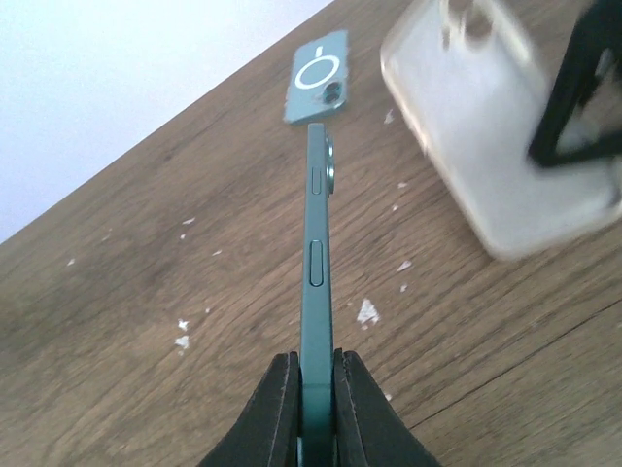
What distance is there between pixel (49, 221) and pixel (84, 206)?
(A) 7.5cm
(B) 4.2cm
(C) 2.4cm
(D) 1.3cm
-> A
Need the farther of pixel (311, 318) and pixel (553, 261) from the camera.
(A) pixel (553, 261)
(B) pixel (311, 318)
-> A
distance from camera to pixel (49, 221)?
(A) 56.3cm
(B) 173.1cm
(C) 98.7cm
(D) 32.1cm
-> A
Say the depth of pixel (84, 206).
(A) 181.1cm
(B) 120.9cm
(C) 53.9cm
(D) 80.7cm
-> C
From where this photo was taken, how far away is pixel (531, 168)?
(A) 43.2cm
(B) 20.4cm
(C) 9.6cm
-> B
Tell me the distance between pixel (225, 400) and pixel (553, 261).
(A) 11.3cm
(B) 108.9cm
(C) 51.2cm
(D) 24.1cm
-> D
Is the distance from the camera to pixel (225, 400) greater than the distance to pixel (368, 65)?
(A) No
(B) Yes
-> A
